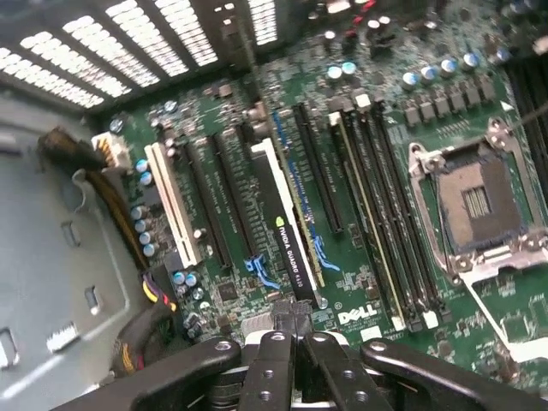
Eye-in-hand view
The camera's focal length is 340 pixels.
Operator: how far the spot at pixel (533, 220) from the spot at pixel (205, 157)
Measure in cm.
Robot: 22.8
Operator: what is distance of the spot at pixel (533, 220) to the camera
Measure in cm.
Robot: 22.5
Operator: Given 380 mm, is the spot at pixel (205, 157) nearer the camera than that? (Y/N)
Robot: Y.
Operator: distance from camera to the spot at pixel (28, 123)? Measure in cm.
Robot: 17.7
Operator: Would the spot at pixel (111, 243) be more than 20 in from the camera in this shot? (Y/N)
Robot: N.
